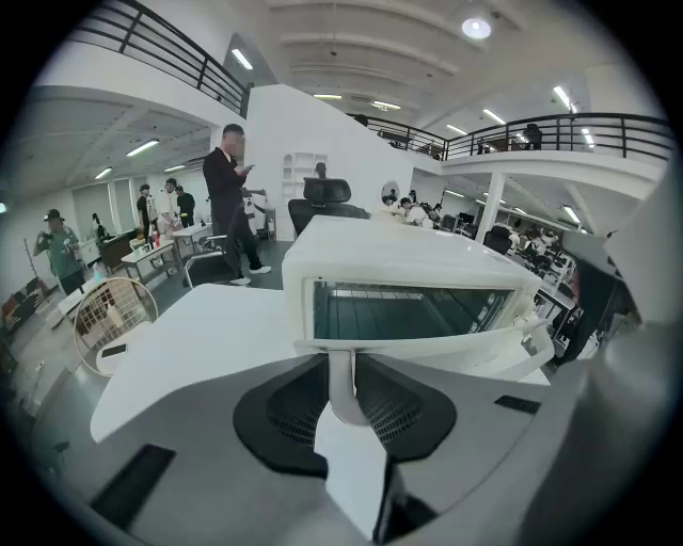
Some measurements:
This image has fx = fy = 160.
closest between pixel (216, 296) and pixel (278, 180) = Pixel (216, 296)
camera range to pixel (343, 172) = 322 cm
depth of pixel (217, 299) = 46 cm
closest between pixel (467, 149) and pixel (266, 256) = Pixel (266, 256)
pixel (269, 214) distance to camera = 323 cm
d(pixel (467, 149), pixel (266, 256)) = 657 cm
pixel (269, 214) / pixel (278, 180) distance = 79 cm
